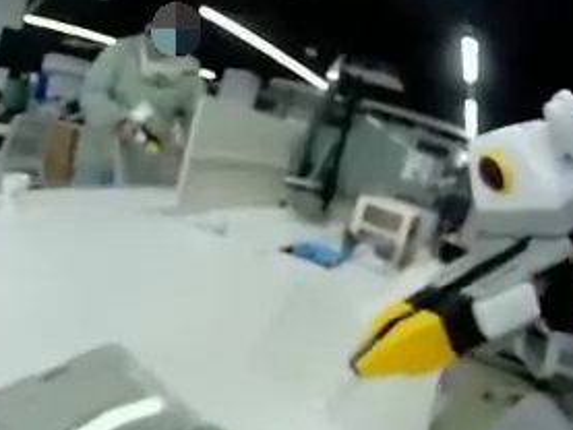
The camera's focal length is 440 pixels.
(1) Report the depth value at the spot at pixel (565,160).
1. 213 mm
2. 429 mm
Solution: 1
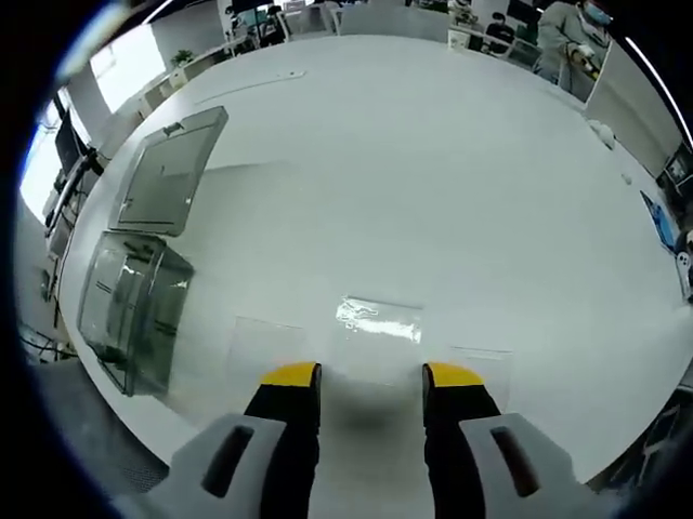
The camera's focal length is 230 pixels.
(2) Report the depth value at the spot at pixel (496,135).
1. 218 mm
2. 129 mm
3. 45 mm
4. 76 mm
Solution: 1
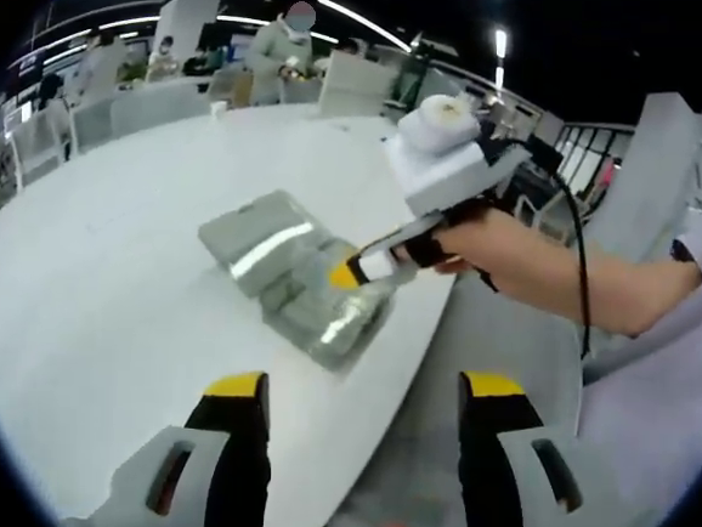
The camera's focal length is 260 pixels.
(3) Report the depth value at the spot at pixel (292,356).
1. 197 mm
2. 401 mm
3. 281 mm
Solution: 3
